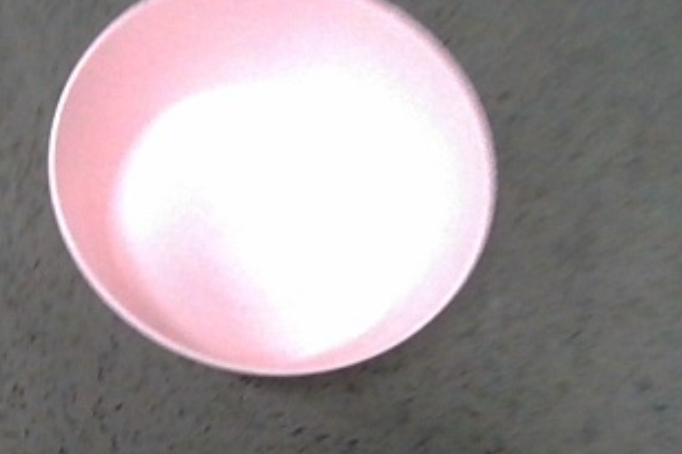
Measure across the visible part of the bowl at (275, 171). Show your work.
Real size ≈ 12.3 cm
Opposite edges: (49, 172), (494, 172)
Apparent size = 494 − 49 = 445 px
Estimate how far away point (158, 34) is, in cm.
26.0
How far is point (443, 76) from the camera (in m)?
0.258
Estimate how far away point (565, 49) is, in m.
0.319
